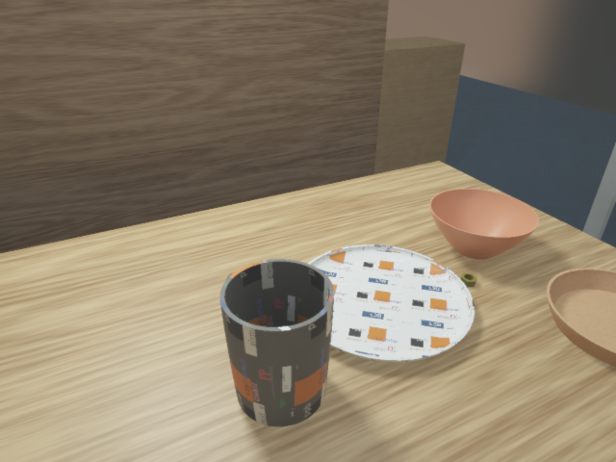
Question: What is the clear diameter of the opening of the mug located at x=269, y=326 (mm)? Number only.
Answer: 77

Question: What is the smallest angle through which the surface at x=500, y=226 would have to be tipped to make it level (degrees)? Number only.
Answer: 51

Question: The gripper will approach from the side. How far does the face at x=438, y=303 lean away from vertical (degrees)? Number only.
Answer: 90

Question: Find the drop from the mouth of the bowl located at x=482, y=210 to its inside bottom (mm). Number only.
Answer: 52

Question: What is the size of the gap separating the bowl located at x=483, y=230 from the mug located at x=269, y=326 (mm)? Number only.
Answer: 219

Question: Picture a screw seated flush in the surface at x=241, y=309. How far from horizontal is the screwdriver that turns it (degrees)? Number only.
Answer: 2

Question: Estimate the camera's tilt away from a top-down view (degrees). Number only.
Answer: 59

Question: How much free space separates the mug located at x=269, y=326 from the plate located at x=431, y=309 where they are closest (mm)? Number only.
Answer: 18

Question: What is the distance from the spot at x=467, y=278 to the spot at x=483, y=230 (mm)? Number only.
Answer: 107

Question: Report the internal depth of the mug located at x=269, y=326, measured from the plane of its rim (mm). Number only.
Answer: 98

